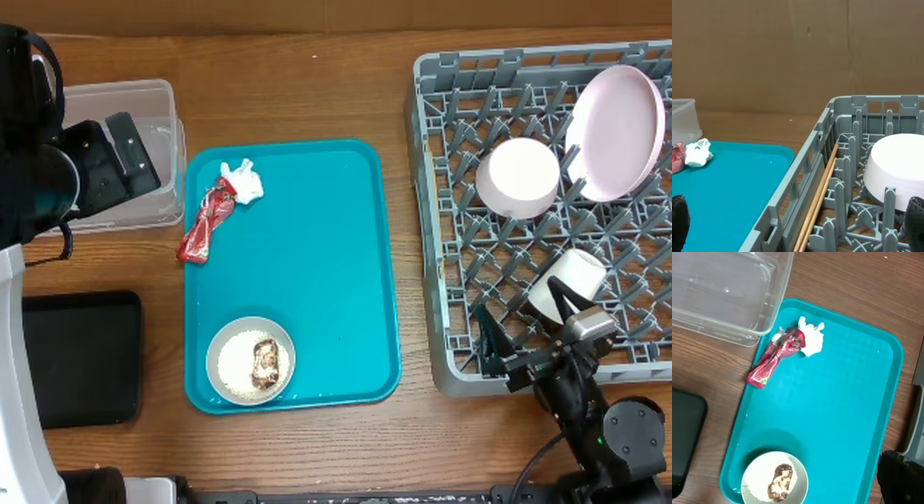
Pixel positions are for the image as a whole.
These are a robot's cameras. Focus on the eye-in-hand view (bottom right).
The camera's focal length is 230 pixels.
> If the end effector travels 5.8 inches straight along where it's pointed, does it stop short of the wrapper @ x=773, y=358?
Yes
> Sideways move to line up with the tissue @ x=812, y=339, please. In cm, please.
Best guess: 8.0 centimetres to the right.
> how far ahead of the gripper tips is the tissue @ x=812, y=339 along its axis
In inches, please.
Roughly 14.0 inches.
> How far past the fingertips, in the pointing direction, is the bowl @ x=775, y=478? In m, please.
Roughly 0.229 metres ahead of the tips.
